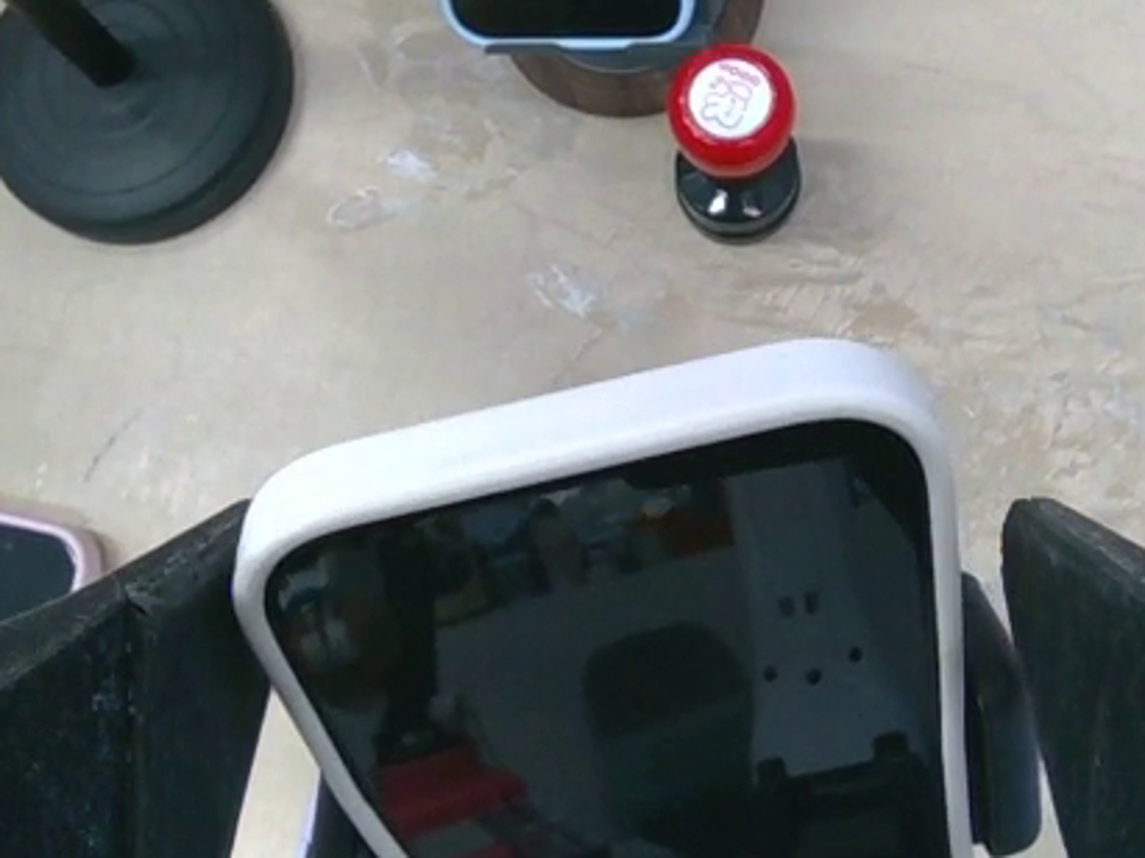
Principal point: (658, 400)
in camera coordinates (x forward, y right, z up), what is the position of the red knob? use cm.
(33.2, 1.9, 8.1)
